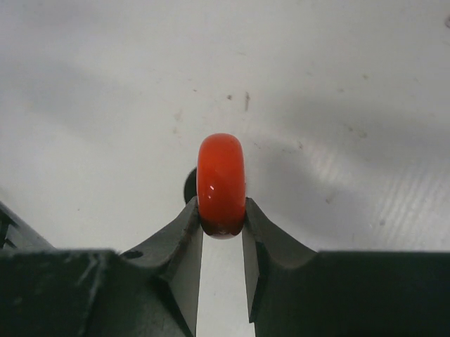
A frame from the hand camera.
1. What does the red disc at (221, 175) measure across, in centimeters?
Maybe 1.9 cm.
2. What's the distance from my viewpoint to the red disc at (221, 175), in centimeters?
10.8 cm.
